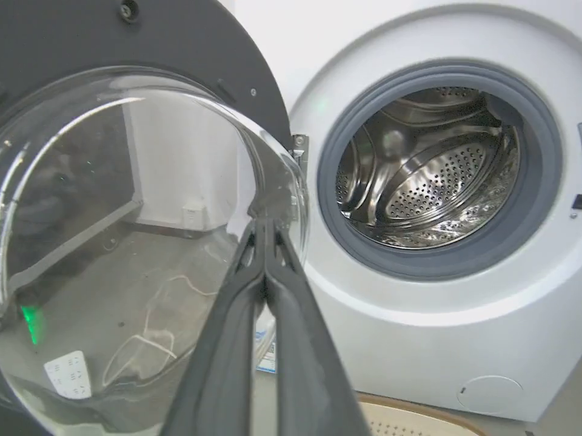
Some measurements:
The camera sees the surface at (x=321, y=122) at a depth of 0.438 m.
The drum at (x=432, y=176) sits 0.793 m from the camera.
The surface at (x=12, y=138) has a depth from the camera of 0.152 m.
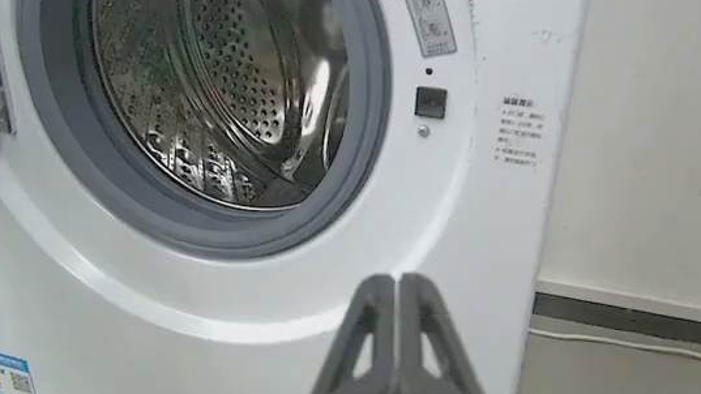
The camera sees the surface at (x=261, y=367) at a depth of 0.602 m.
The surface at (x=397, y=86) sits 0.480 m from the camera.
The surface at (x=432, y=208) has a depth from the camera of 0.501 m.
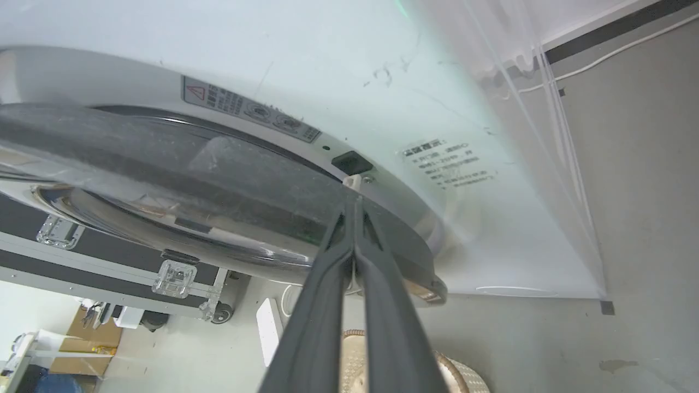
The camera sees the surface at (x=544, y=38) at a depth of 0.606 m.
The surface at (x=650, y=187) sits 0.419 m from the camera.
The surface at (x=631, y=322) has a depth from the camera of 0.374 m.
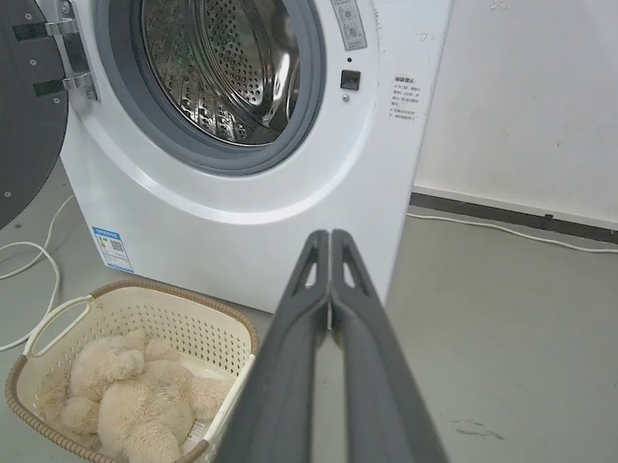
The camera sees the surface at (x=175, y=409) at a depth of 0.504 m.
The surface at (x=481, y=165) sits 0.942 m from the camera.
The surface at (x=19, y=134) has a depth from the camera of 0.497 m.
